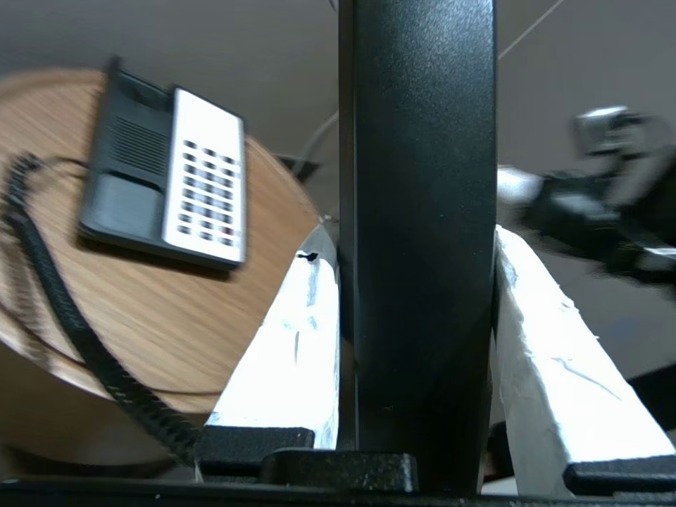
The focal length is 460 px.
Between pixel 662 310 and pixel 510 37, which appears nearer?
pixel 662 310

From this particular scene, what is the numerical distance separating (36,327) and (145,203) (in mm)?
143

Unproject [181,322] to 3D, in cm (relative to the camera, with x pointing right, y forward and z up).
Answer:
(-13.8, 41.9, -6.2)

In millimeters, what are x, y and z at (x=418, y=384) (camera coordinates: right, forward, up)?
(21, 111, -33)

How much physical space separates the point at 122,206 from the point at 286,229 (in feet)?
0.702

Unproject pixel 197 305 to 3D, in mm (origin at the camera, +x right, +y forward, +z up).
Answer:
(-130, 442, -49)

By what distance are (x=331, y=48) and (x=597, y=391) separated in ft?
2.720

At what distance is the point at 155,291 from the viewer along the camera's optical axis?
42.2cm

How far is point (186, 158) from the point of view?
487 mm

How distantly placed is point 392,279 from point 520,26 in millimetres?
1125

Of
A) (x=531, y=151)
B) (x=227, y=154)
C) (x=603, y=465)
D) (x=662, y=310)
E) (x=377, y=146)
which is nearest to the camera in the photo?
(x=603, y=465)

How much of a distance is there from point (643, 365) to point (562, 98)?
582mm

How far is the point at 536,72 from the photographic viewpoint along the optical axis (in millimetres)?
1012

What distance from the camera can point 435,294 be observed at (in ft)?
0.357

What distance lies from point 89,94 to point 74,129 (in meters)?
0.058

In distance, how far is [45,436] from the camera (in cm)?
39.2

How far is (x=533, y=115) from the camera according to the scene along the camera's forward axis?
1010mm

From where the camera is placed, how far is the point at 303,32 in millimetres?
752

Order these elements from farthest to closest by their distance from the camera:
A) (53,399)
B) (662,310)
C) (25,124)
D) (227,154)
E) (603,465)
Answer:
(662,310) → (227,154) → (25,124) → (53,399) → (603,465)

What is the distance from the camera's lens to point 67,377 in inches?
13.14

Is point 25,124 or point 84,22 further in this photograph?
point 84,22

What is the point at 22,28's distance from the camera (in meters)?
0.567

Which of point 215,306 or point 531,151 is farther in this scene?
point 531,151
